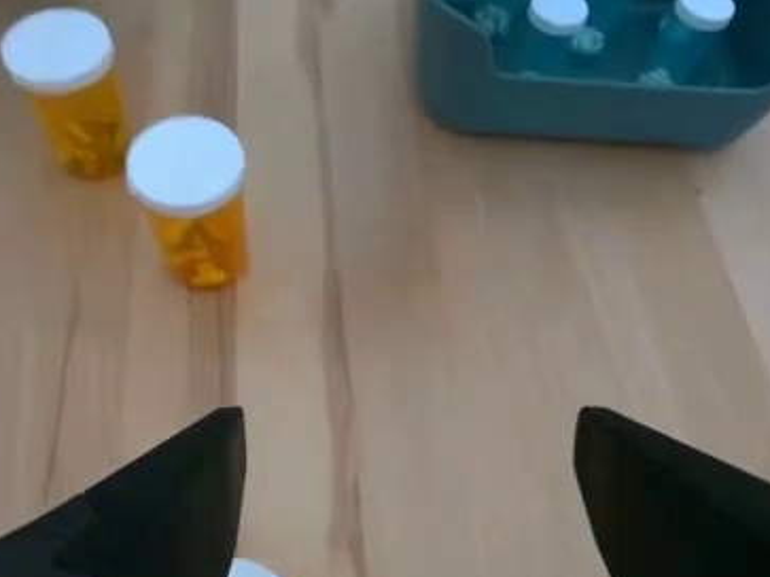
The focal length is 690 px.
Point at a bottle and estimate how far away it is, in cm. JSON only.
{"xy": [705, 5], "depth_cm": 32.3}
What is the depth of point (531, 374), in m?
0.296
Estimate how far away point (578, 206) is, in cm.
34.2
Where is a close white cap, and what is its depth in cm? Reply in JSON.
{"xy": [58, 43], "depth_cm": 28.6}
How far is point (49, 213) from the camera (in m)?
0.325
